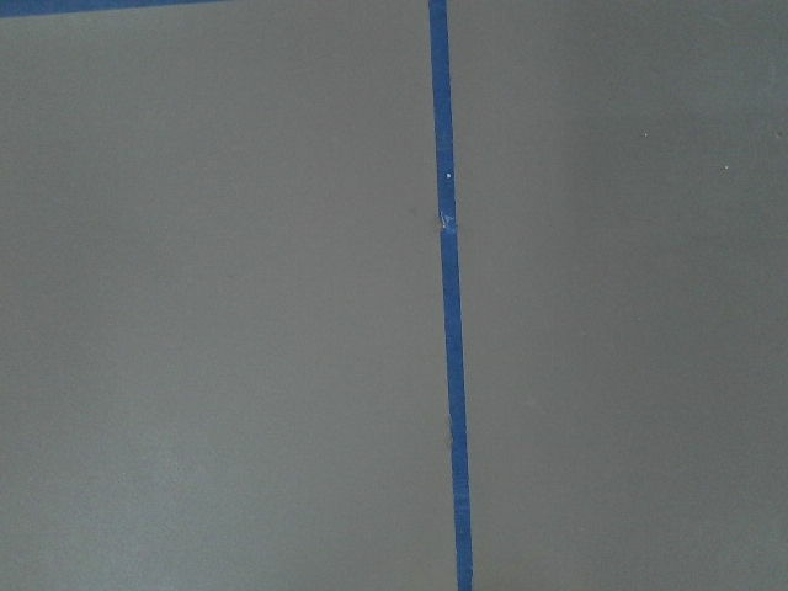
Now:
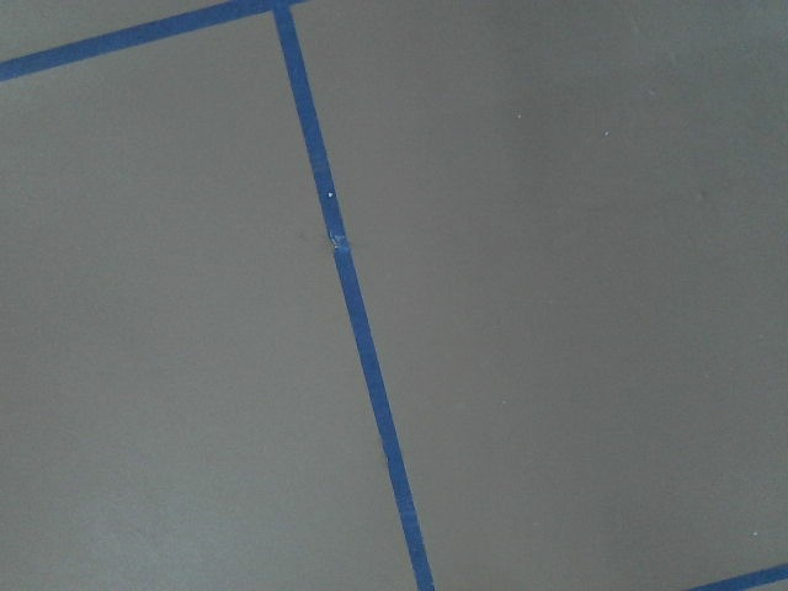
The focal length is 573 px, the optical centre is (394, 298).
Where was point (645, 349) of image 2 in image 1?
[721, 380]
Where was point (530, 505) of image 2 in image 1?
[579, 509]
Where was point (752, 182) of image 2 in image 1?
out of view
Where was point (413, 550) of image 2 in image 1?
[458, 532]
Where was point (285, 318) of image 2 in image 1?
[381, 286]
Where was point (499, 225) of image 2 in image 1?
[604, 235]
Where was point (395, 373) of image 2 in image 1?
[476, 359]
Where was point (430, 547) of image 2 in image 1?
[475, 532]
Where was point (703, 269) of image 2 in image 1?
out of view
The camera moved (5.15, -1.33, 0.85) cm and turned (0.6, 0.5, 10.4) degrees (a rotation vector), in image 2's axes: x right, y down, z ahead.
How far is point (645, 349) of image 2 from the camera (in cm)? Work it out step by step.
Same point in image 1: (721, 380)
Lens distortion: small
Corrected for the turn = (721, 380) rotated by (-0.6, -0.5, -10.4) degrees = (725, 326)
Disparity in x = 725 − 645 = 80 px
Pixels from centre = 725 − 394 = 331 px
Depth = (focal length × move right − pixels from centre × move ahead) / disparity = (573 × 5.15 − 331 × 0.85) / 80 = (2950.95 − 281.35) / 80 = 2669.6 / 80 = 33.4 cm
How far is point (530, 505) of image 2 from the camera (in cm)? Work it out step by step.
Same point in image 1: (579, 509)
Lens distortion: small
Corrected for the turn = (579, 509) rotated by (-0.6, -0.5, -10.4) degrees = (610, 479)
Disparity in x = 610 − 530 = 80 px
Pixels from centre = 610 − 394 = 216 px
Depth = (focal length × move right − pixels from centre × move ahead) / disparity = (573 × 5.15 − 216 × 0.85) / 80 = (2950.95 − 183.6) / 80 = 2767.35 / 80 = 34.6 cm
